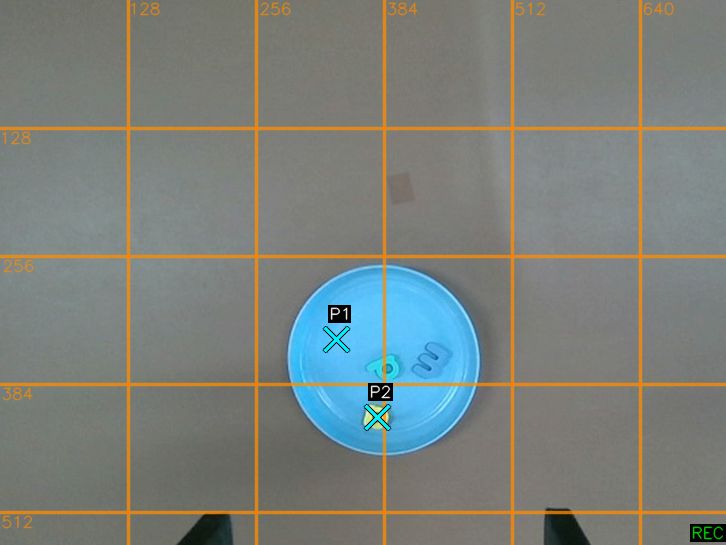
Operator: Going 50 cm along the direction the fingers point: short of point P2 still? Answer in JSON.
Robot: {"estimate": false}
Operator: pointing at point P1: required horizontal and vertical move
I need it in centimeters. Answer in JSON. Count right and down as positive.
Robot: {"right_cm": -8.4, "down_cm": -0.9}
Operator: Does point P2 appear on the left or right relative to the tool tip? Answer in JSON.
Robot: {"estimate": "left"}
